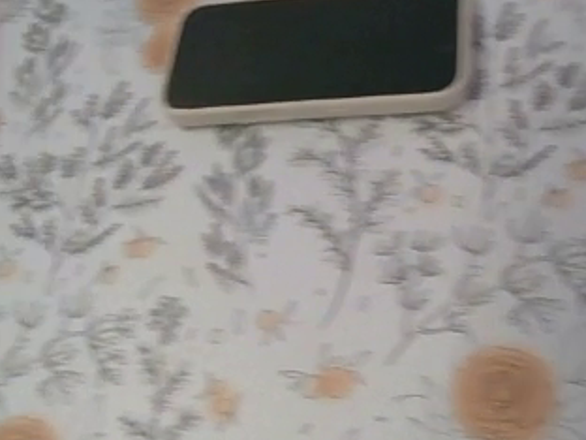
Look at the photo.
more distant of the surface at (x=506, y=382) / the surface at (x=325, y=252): the surface at (x=325, y=252)
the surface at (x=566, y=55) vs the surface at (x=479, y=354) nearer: the surface at (x=479, y=354)
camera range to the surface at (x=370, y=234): 351 mm
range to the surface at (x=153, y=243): 379 mm
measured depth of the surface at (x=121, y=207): 395 mm
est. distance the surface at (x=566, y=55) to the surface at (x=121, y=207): 223 mm
